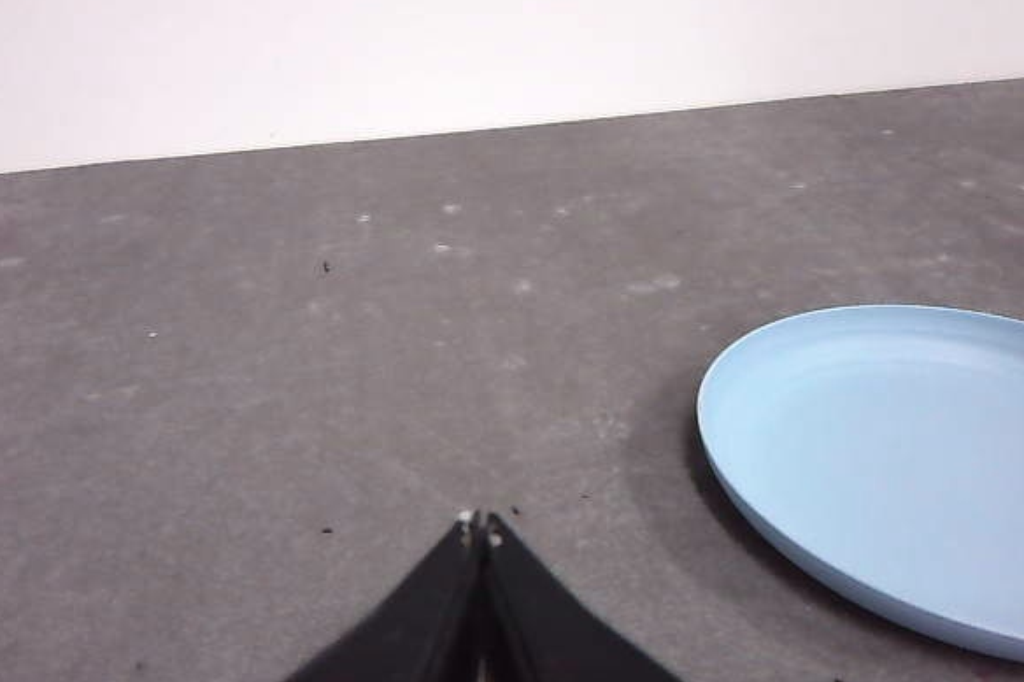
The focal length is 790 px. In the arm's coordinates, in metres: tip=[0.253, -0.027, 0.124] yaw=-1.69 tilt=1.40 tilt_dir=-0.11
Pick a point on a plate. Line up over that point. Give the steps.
Plate: pixel (888, 456)
Spot straight below the gripper: below the picture
Gap right in the picture ≈ 0.158 m
Gap up in the picture ≈ 0.161 m
Picture right, in the arm's axes = (cos(yaw), sin(yaw)) = (cos(-1.69), sin(-1.69)) = (-0.119, -0.993)
Picture up, in the arm's axes = (-sin(yaw), cos(yaw)) = (0.993, -0.119)
Move = gap right * picture right + gap up * picture up = 0.158 * (-0.119, -0.993) + 0.161 * (0.993, -0.119) = (0.141, -0.176) m
Goal = tip + move = (0.253, -0.027) + (0.141, -0.176) = (0.394, -0.203) m
Distance to move = sqrt(0.141^2 + (-0.176)^2) = 0.226 m
Lined up before the move (within 0.02 m)? 0.226 >= 0.02, so no
